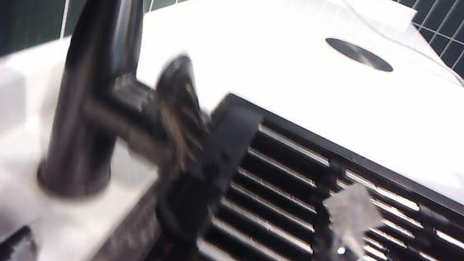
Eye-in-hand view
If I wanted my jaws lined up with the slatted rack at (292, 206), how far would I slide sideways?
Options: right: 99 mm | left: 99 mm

right: 99 mm

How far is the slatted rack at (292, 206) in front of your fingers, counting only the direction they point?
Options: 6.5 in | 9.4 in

9.4 in

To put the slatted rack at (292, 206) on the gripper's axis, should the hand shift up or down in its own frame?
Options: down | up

down

